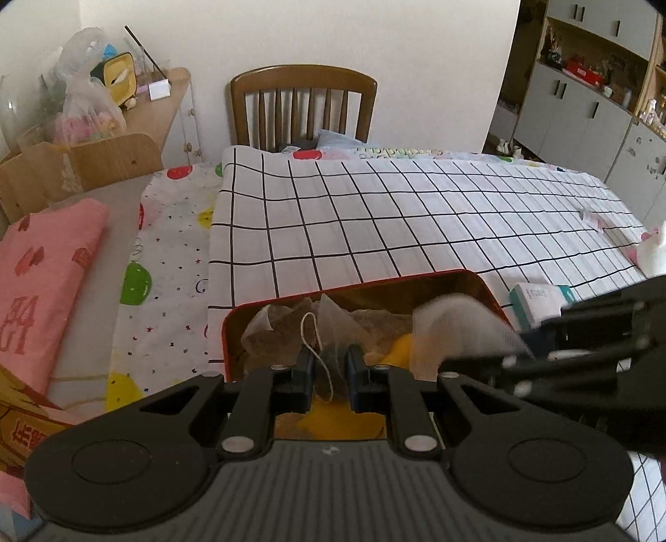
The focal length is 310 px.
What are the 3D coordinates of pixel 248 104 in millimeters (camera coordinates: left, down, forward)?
(265, -560, 878)

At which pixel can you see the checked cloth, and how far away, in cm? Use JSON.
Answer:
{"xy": [416, 217], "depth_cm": 35.2}

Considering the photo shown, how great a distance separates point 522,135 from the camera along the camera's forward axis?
2.152 metres

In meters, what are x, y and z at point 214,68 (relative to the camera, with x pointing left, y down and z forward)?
(0.363, -0.660, 0.772)

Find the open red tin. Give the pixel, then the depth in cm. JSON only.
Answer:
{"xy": [466, 277], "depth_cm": 21.5}

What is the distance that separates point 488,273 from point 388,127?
1011 millimetres

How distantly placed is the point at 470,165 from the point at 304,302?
0.429m

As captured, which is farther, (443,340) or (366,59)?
(366,59)

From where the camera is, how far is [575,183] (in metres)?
0.509

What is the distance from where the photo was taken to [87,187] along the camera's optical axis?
35.3 centimetres

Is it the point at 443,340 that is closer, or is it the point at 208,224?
the point at 443,340

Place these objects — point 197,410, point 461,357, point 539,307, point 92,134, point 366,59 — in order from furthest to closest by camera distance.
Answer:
point 366,59
point 92,134
point 539,307
point 461,357
point 197,410

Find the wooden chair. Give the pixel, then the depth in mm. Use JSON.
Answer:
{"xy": [304, 76], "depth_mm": 808}

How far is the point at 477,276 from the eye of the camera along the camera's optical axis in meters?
0.210

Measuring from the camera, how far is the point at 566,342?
0.145 meters

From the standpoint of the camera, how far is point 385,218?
1.130 feet

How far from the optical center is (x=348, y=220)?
0.336 m

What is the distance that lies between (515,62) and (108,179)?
3.262 m

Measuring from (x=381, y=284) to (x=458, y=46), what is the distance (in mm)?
1230

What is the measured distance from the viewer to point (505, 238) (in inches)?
13.58
